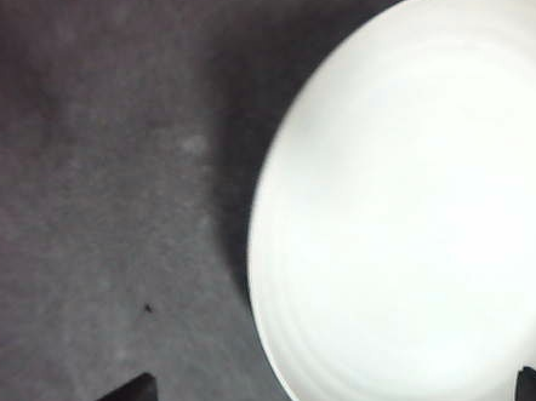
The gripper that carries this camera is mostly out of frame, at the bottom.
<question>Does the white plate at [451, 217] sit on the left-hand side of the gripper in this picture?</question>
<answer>no</answer>
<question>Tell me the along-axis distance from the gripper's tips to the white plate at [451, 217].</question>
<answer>0.139 m</answer>
